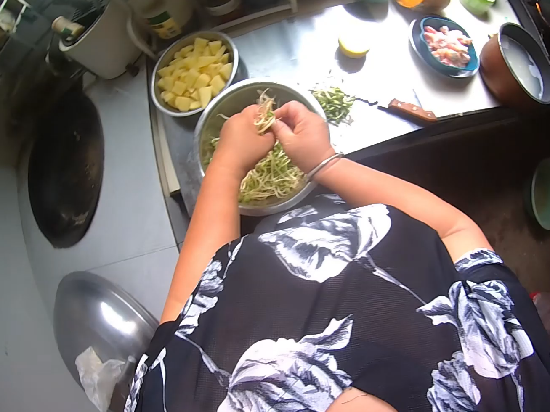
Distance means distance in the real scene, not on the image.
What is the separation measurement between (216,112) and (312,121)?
22.6 cm

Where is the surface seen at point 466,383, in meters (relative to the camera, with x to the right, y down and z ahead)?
(0.115, 0.115, 0.100)

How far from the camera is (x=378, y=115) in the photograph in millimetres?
512

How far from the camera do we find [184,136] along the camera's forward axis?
0.57 meters

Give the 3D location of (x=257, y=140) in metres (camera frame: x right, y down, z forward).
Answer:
(-0.025, -0.088, 0.345)

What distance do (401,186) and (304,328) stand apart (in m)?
0.23

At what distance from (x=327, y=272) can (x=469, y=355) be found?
0.456 feet

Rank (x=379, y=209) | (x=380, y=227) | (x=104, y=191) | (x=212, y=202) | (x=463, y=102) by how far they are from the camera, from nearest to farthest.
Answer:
(x=380, y=227)
(x=379, y=209)
(x=212, y=202)
(x=463, y=102)
(x=104, y=191)

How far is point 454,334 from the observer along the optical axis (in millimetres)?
133

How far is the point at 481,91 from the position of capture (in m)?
0.46

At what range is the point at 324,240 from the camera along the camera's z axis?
25.3cm

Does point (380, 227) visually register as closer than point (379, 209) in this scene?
Yes

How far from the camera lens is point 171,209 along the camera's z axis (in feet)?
1.85

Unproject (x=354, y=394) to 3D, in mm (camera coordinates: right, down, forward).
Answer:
(47, 123, 130)

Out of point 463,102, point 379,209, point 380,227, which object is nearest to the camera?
point 380,227

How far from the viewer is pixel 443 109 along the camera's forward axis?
474 millimetres

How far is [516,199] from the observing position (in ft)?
3.43

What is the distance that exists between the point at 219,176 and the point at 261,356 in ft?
0.72

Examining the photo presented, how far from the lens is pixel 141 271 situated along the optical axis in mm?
551

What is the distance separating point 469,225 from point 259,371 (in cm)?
29.1

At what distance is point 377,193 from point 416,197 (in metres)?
0.05

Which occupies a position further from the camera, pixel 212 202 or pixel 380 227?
pixel 212 202

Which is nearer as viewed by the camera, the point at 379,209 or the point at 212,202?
the point at 379,209
